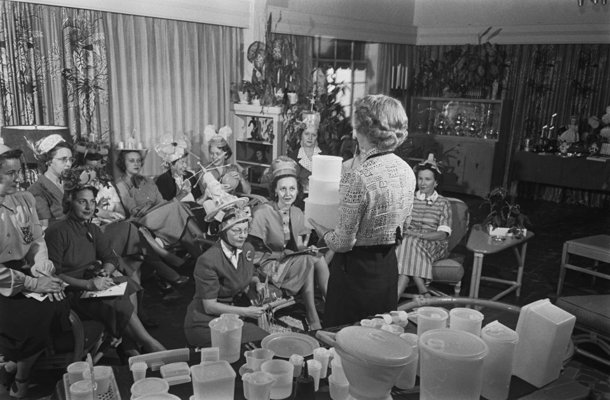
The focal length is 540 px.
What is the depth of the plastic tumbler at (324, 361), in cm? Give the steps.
Endpoints: (325, 348), (320, 378)
Physical span ≈ 9.6 cm
Span in pixels = √((325 − 320)² + (378 − 348)²) = 30 px
Depth = focal length × physical span ÷ span in pixels = 540 × 9.6 ÷ 30 = 172.8 cm
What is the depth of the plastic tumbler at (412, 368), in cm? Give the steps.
Endpoints: (410, 333), (405, 390)
Physical span ≈ 17.1 cm
Span in pixels = √((410 − 405)² + (390 − 333)²) = 57 px
Depth = focal length × physical span ÷ span in pixels = 540 × 17.1 ÷ 57 = 162.0 cm
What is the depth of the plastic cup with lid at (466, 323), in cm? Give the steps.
Endpoints: (449, 315), (482, 323)
Physical span ≈ 10.6 cm
Span in pixels = √((482 − 449)² + (323 − 315)²) = 34 px
Depth = focal length × physical span ÷ span in pixels = 540 × 10.6 ÷ 34 = 168.4 cm
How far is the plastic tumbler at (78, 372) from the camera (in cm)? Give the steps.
Endpoints: (73, 362), (72, 383)
Physical span ≈ 6.2 cm
Span in pixels = √((73 − 72)² + (383 − 362)²) = 21 px
Depth = focal length × physical span ÷ span in pixels = 540 × 6.2 ÷ 21 = 159.4 cm
